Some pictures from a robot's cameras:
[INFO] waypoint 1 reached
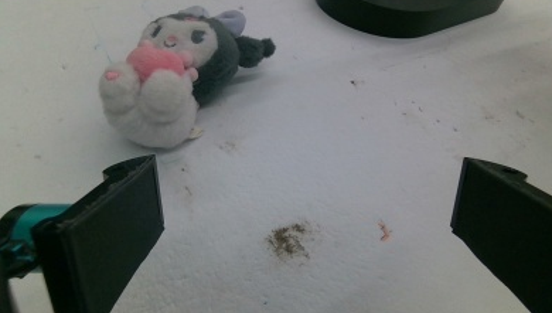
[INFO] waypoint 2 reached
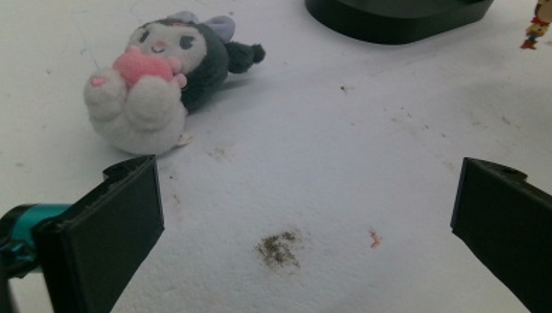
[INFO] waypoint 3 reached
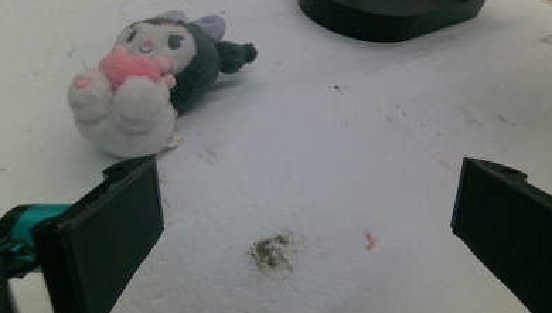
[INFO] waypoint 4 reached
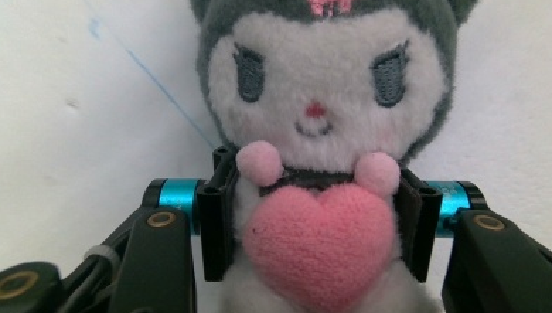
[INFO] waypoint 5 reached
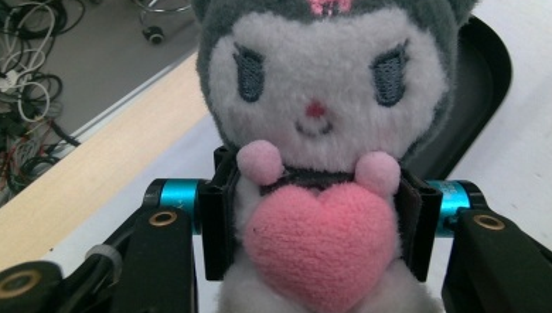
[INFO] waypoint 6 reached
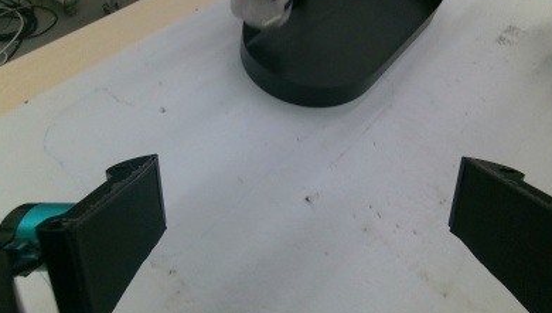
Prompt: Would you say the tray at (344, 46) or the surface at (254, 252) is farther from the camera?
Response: The tray at (344, 46).

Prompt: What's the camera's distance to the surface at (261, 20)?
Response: Approximately 28.2 centimetres.

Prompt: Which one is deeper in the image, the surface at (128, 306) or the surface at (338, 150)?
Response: The surface at (338, 150).

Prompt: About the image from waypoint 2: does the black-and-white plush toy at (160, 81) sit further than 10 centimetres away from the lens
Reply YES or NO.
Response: YES.

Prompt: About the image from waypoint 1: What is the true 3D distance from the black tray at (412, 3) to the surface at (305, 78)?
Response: Approximately 23.9 centimetres.

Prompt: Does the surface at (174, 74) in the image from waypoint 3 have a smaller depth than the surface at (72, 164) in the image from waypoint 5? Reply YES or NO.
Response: YES.

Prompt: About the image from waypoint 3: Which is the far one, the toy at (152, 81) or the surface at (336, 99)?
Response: The surface at (336, 99).

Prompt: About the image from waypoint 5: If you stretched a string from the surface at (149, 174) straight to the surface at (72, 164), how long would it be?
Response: Approximately 9.9 centimetres.

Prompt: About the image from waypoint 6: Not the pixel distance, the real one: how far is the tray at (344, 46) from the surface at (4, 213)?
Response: Approximately 34.7 centimetres.

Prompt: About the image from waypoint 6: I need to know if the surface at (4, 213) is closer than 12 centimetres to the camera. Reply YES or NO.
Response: NO.

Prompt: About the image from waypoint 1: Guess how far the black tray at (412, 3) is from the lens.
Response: Approximately 39.1 centimetres.

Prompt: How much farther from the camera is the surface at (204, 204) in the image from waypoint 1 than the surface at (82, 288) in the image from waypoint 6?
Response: 11.6 centimetres.

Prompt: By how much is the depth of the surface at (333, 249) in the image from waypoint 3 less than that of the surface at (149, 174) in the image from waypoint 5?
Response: 13.8 centimetres.

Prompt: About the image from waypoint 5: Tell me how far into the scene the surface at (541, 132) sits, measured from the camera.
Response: Approximately 30.4 centimetres.

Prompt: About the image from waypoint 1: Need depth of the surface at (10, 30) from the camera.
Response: Approximately 25.9 centimetres.

